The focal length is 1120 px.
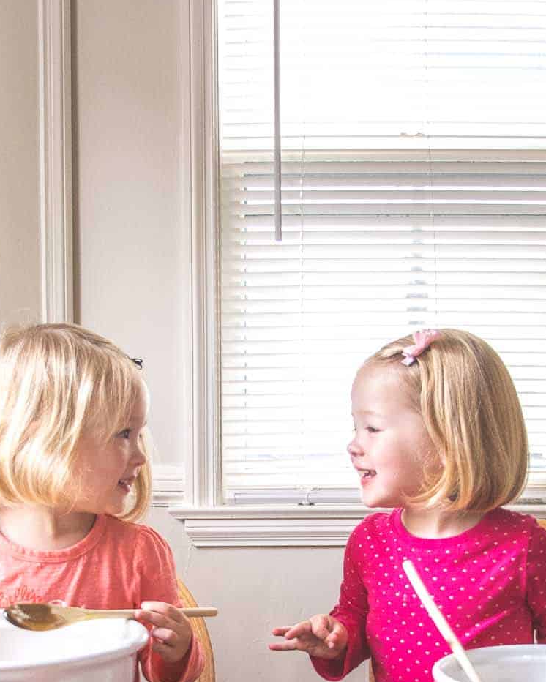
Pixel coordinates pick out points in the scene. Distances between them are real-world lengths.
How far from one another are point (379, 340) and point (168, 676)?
107cm

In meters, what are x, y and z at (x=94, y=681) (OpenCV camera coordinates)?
(-0.17, 0.31, 1.01)

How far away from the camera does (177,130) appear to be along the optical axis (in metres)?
2.32

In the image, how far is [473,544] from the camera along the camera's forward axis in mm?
1679

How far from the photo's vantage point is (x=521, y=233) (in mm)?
2359

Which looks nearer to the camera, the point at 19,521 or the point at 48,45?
the point at 19,521

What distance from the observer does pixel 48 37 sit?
2.25 metres

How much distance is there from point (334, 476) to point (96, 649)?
1.36m

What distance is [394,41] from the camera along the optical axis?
7.75 feet

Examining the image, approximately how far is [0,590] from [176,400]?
2.92ft

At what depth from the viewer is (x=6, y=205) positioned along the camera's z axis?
2213mm

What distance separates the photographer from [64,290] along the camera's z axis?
2250 mm

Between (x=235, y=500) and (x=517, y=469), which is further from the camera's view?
(x=235, y=500)

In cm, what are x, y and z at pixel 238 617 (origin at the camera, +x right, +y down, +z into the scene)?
(-7, 57, 226)

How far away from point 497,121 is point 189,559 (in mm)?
1107

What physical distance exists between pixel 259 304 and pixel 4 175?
57 cm

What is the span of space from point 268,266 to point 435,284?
35 centimetres

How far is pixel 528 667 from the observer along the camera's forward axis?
1.16 m

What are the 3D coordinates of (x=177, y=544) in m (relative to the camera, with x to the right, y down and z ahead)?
(-0.20, 0.42, 2.27)

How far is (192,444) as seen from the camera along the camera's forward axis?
2.29 m

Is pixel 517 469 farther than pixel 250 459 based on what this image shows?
No
